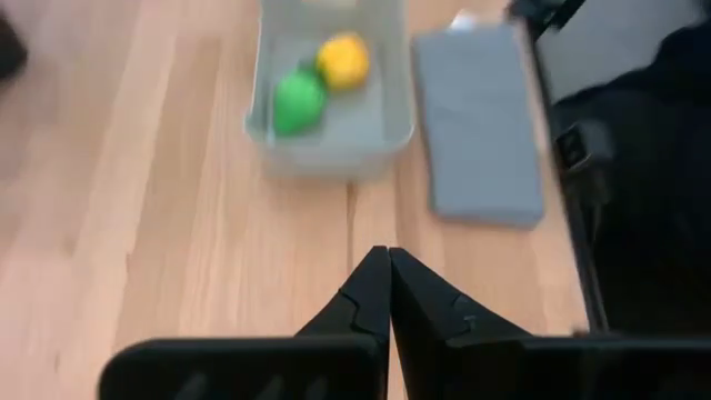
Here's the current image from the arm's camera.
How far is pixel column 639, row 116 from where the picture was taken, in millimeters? 619 mm
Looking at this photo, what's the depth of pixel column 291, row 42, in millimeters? 408 mm
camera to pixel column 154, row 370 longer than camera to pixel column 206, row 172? no
